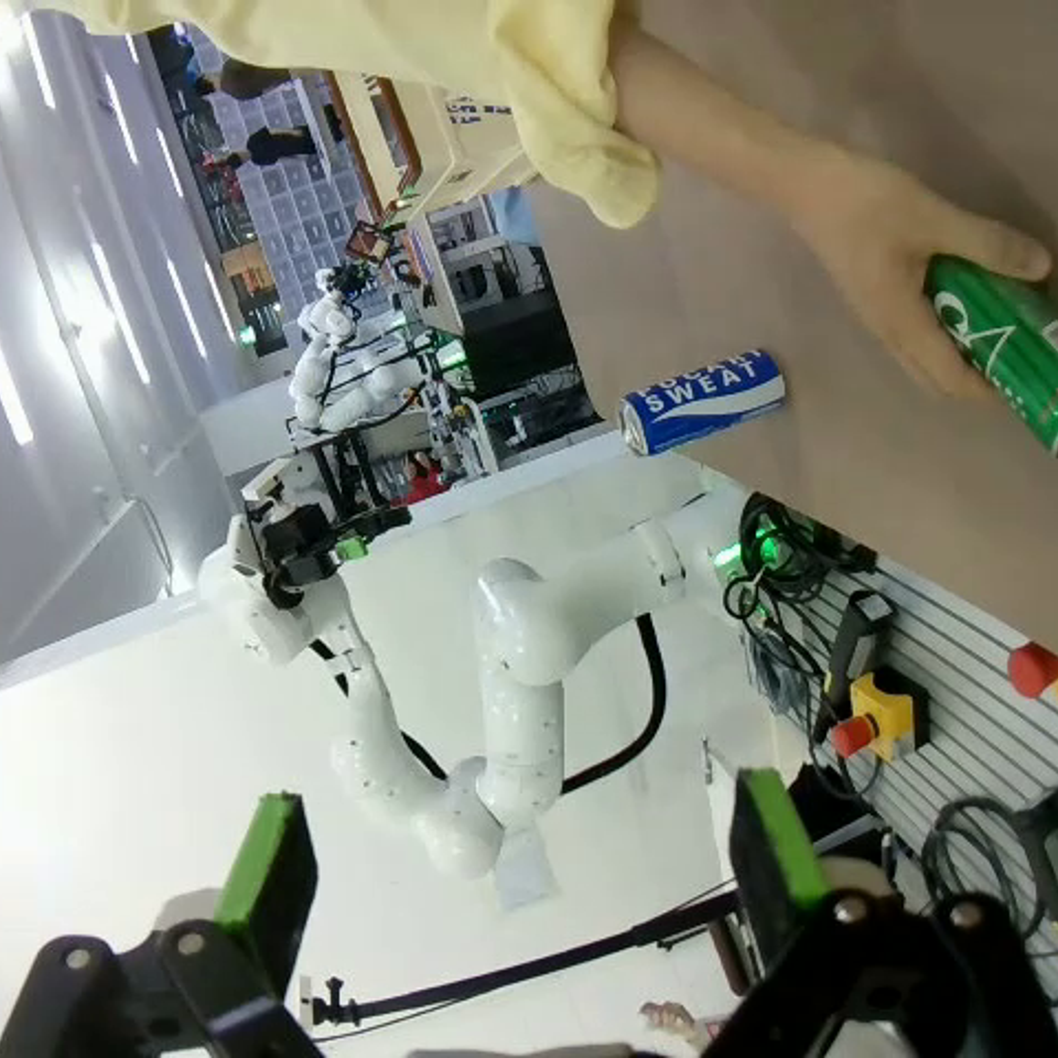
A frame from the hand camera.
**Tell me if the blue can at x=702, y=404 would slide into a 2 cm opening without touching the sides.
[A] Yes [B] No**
B

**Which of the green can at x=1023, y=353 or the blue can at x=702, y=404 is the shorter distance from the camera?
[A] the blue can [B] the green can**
B

